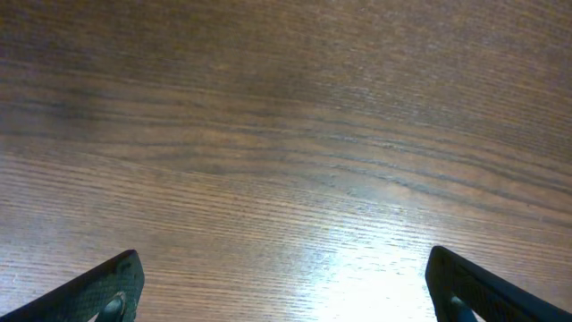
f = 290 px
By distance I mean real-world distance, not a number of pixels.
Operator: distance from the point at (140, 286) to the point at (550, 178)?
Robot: 219 millimeters
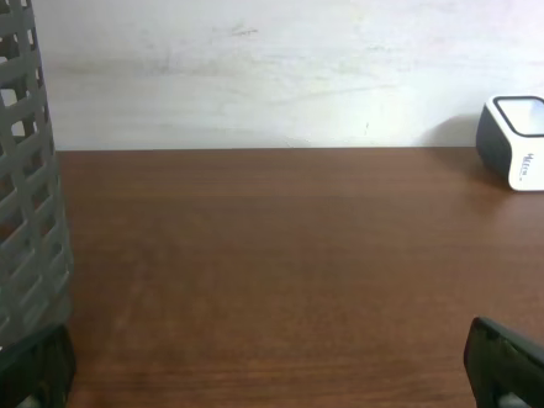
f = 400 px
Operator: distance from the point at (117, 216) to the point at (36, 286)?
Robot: 212 millimeters
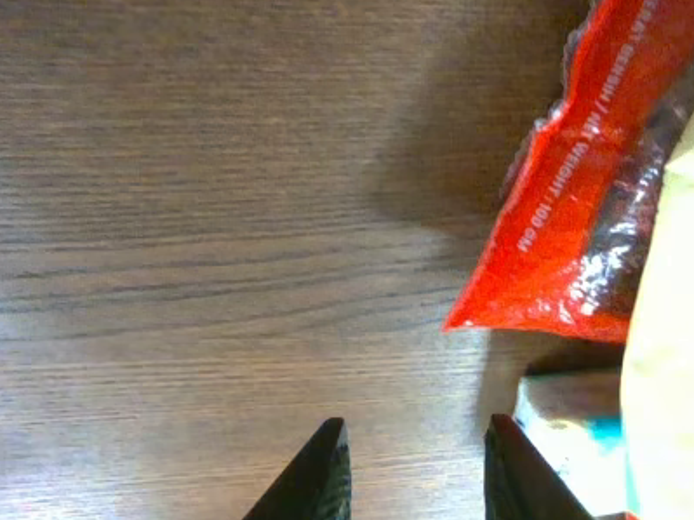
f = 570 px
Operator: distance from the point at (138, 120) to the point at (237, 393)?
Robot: 90 millimeters
